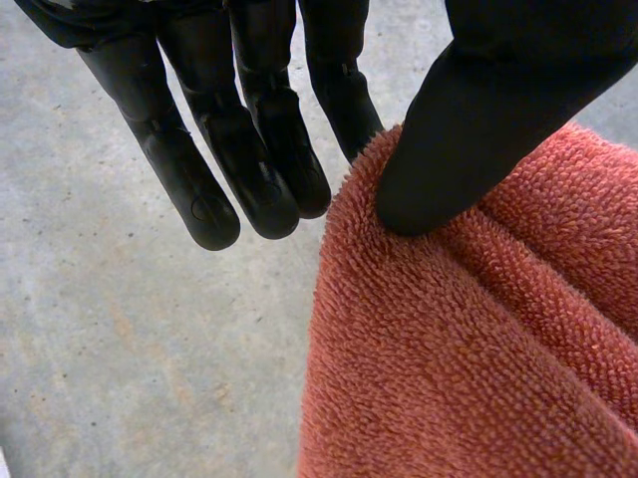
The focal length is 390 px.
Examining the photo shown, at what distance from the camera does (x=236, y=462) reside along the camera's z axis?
640mm

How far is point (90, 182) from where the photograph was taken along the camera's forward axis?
0.75 m

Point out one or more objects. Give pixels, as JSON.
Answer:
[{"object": "towel", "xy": [469, 349]}]

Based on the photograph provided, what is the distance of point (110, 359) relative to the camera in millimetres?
659

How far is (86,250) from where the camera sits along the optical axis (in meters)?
0.71

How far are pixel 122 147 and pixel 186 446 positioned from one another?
57.2cm

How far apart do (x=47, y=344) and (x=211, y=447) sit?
1.073ft

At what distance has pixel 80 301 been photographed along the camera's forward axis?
680 mm

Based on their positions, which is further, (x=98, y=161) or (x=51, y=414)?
(x=98, y=161)

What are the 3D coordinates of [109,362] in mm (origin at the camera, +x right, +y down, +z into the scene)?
(-357, 205, 658)

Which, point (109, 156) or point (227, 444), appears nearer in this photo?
point (227, 444)

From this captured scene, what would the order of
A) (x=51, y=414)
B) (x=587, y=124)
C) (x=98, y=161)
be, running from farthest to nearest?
(x=587, y=124) → (x=98, y=161) → (x=51, y=414)

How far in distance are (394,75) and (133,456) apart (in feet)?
3.08

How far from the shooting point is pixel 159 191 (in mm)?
762

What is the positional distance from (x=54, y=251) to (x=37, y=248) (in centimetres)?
2.9

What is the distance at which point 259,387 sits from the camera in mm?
680

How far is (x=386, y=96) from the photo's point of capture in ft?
2.99

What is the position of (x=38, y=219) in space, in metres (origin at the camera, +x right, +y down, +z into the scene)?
(-0.517, -0.042, 0.712)
